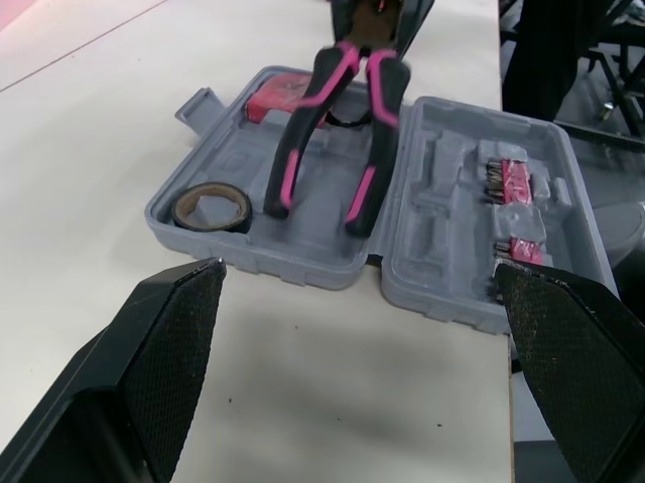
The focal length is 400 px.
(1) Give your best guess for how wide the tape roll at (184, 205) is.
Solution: 4.4 cm.
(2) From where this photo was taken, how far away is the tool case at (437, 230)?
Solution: 23.4 cm.
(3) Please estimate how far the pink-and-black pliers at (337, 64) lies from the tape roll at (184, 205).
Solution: 11.3 cm.
